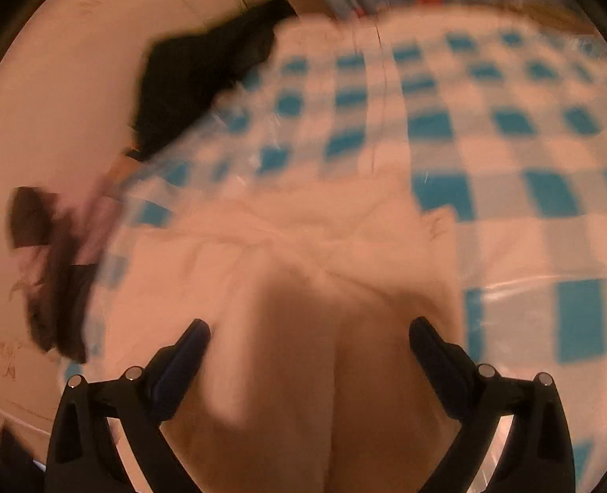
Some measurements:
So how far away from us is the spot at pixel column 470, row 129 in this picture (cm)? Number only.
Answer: 19.4
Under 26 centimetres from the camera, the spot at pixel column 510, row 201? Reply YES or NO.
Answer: YES
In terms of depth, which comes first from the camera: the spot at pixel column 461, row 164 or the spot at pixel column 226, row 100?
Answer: spot at pixel column 461, row 164
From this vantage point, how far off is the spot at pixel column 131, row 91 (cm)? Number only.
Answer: 49.1
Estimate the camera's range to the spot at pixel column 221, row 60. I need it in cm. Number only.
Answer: 44.6
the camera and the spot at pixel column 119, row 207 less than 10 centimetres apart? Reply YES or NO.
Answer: NO
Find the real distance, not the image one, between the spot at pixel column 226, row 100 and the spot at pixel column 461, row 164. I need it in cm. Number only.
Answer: 55.2
